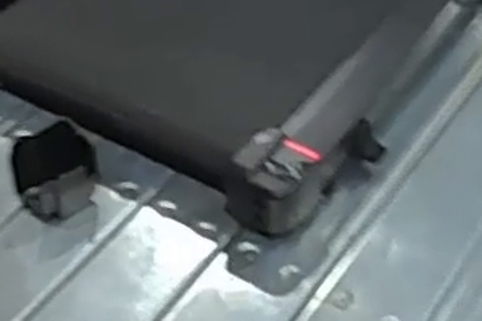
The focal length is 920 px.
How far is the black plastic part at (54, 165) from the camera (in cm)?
92.7
